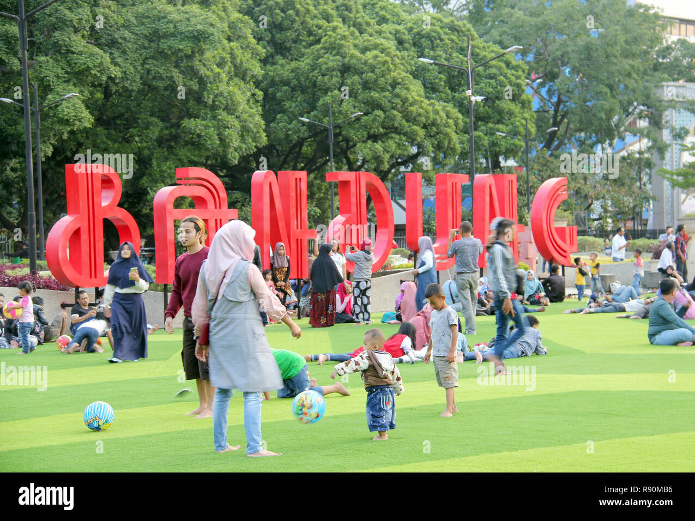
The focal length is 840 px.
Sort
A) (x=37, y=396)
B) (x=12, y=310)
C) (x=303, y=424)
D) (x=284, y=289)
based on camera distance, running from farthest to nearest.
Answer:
1. (x=284, y=289)
2. (x=12, y=310)
3. (x=37, y=396)
4. (x=303, y=424)

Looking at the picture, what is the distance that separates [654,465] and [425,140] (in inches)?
1358

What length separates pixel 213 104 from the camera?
32926mm

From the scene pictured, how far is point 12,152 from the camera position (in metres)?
30.8

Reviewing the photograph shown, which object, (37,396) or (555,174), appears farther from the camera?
(555,174)

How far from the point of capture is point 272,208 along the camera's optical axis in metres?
20.3

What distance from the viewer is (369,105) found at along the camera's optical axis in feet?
126

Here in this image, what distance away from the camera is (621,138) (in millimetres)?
52163

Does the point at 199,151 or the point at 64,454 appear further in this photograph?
the point at 199,151

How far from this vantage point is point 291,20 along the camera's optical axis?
39.5 m

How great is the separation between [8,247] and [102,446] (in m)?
30.0

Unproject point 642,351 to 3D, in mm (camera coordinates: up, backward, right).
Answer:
(-1370, -12760, 4451)

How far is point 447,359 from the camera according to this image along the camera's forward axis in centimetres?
803

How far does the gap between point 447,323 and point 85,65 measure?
75.9ft

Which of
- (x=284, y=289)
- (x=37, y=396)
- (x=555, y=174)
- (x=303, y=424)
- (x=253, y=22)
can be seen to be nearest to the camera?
(x=303, y=424)

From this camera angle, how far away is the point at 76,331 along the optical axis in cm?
1604

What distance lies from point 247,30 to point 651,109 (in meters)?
29.9

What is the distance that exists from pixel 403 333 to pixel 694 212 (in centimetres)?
2173

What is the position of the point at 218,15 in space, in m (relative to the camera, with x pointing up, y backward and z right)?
(9.87, -34.02, -5.18)

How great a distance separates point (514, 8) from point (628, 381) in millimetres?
46264

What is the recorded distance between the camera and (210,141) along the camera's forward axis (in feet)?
105

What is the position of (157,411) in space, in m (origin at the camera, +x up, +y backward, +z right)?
(-1.57, -8.82, -1.99)

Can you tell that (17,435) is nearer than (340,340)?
Yes
